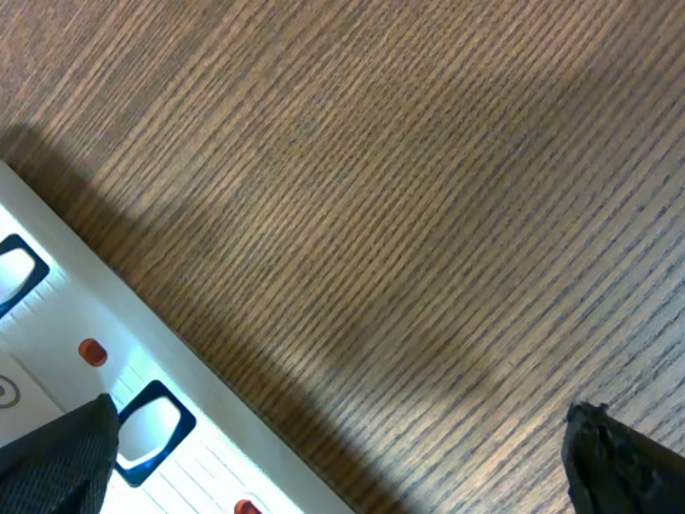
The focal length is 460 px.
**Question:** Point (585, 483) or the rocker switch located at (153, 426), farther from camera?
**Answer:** rocker switch located at (153, 426)

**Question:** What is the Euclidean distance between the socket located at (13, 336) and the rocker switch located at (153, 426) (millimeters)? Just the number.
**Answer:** 41

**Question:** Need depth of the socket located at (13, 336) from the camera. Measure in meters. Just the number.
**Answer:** 0.112

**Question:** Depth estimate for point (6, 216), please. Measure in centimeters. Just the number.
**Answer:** 11.7

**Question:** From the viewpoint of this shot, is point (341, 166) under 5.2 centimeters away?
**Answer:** Nope.

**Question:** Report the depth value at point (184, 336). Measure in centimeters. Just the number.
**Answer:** 13.0

